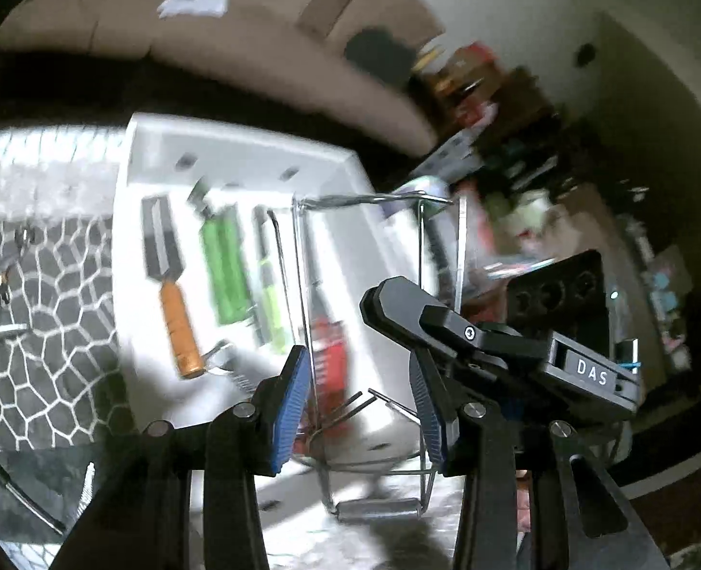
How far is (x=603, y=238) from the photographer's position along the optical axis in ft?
4.153

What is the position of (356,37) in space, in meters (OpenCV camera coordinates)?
(0.014, -1.095, 0.985)

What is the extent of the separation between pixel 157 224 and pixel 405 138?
1.102 m

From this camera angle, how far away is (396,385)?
381 millimetres

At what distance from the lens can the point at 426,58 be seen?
4.727 ft

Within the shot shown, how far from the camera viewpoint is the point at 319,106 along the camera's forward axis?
85.9 cm

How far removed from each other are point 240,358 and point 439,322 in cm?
26.2

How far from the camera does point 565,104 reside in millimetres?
2033

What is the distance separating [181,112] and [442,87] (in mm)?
1483

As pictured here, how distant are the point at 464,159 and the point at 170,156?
204.3 centimetres

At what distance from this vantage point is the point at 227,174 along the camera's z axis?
13.54 inches

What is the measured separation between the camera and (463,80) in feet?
4.680

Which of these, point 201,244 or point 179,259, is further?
point 201,244

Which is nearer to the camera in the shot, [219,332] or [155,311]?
[155,311]

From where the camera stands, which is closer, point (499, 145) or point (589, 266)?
point (589, 266)

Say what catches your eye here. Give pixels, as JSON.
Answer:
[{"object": "thin bent-wire metal rack", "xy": [302, 268]}, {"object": "paper", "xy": [193, 3]}, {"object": "beige sofa", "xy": [247, 30]}]

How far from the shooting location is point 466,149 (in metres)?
1.795

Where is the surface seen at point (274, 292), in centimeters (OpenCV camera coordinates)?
(-9.3, 0.9, 35.3)
